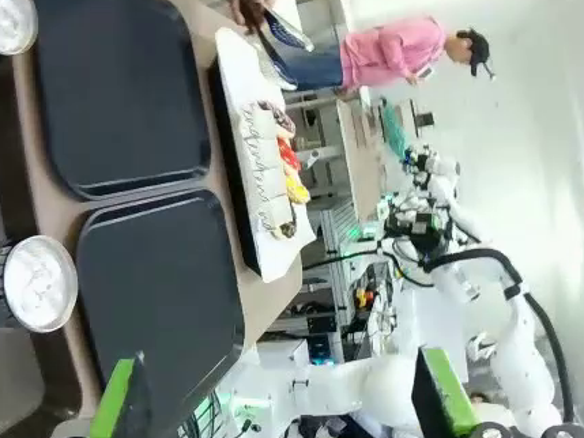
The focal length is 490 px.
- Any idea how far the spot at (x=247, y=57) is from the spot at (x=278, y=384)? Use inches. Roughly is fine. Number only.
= 27
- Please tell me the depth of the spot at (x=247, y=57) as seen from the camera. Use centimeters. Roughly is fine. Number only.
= 85
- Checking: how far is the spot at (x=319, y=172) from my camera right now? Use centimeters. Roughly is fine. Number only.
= 288
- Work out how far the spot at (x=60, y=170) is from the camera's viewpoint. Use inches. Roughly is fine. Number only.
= 16
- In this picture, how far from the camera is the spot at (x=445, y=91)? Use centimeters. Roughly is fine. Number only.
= 425
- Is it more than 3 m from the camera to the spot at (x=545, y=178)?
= yes
